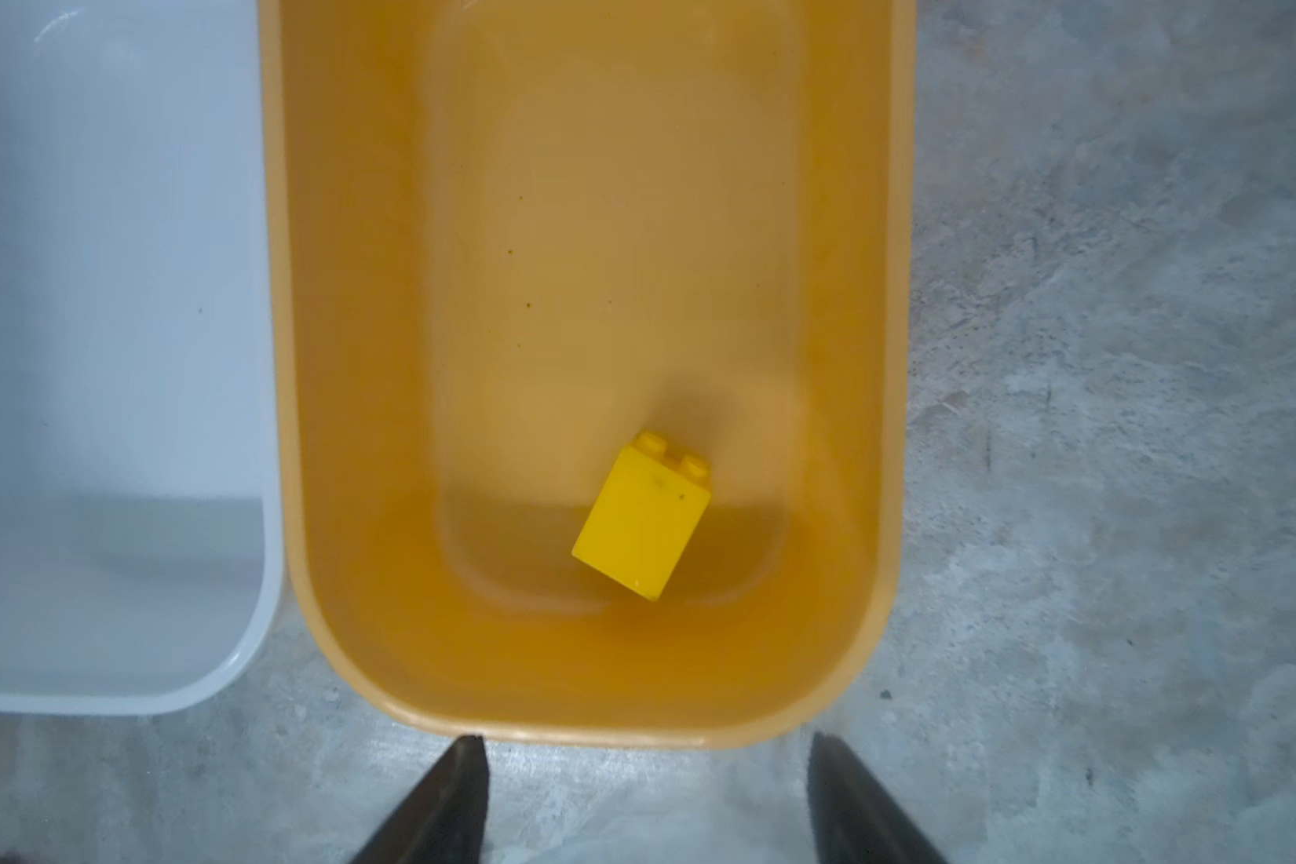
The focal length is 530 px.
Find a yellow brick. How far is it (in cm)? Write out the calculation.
Position in the image: (652, 498)
Opposite edges: (612, 577), (673, 460)
Size in the image = sqrt((673 - 612)^2 + (577 - 460)^2) = 132 px
Real size ≈ 4.1 cm
Distance from the camera = focal length * real size / size in the image = 530 * 4.1 / 132 = 16.5 cm
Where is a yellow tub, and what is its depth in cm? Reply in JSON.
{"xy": [589, 195], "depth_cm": 19.4}
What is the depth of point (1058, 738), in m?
0.20
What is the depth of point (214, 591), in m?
0.22
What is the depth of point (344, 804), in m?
0.22
